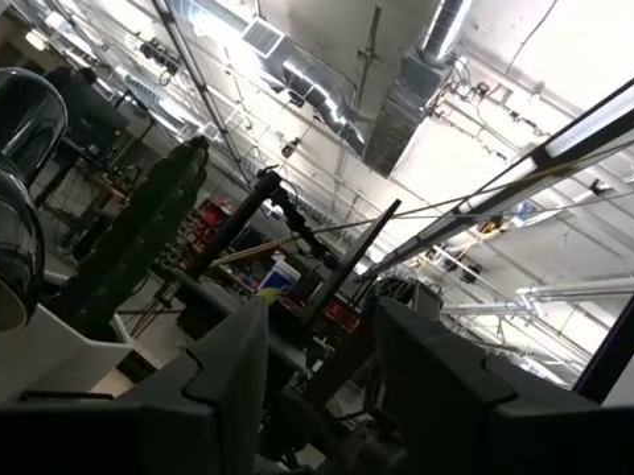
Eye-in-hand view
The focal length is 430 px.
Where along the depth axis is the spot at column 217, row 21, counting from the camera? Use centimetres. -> ~363.7 centimetres
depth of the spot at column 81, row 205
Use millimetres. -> ~3674 millimetres
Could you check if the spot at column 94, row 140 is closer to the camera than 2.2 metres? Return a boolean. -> False
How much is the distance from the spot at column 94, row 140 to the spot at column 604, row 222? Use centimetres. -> ~432.0 centimetres
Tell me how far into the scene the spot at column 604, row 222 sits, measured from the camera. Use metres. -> ~3.434 metres
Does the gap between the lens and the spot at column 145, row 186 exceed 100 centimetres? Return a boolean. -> False
